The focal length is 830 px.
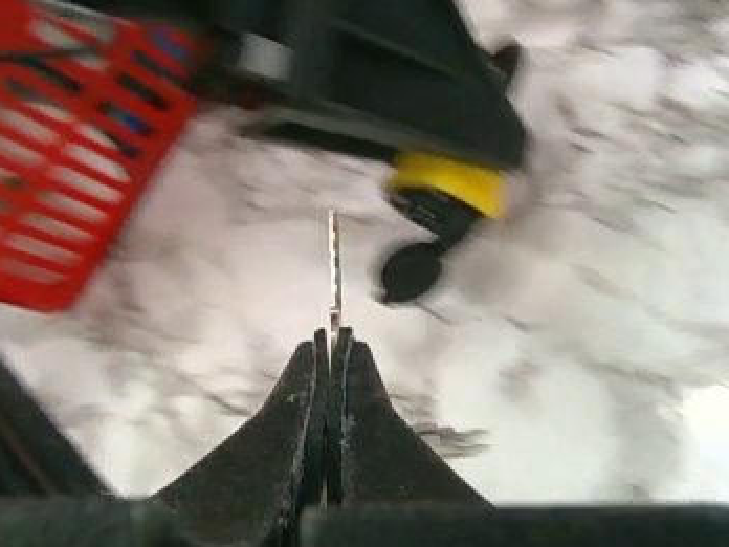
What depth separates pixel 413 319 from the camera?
1.074 ft

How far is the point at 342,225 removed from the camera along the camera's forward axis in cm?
37.4

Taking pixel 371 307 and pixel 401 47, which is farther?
pixel 371 307

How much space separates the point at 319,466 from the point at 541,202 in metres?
0.232

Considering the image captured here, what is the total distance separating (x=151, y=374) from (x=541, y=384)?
0.714ft

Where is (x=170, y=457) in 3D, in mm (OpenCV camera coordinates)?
(-90, 86, 384)

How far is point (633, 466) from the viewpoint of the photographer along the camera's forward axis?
250 mm

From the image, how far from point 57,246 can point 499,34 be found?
0.267 meters

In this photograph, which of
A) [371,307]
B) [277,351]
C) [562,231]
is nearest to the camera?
[562,231]

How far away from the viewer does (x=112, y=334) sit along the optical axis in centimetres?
45.4

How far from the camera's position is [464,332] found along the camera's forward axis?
30.9 cm

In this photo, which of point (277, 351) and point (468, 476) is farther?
point (277, 351)

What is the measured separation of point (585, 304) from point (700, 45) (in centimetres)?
10.4

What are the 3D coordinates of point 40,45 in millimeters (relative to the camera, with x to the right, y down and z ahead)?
(-161, -114, 406)

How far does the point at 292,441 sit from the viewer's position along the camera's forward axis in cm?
9.8

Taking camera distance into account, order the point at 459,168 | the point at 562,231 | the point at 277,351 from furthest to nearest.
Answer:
the point at 277,351 → the point at 562,231 → the point at 459,168

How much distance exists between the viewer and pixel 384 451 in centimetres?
9.5

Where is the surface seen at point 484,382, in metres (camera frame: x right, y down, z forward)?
(0.043, 0.039, 0.295)

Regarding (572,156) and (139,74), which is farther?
(139,74)

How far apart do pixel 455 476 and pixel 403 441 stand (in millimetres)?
12

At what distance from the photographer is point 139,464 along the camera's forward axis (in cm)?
39.7

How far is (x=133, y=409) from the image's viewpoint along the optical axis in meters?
0.418

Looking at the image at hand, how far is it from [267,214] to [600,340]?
0.194 metres
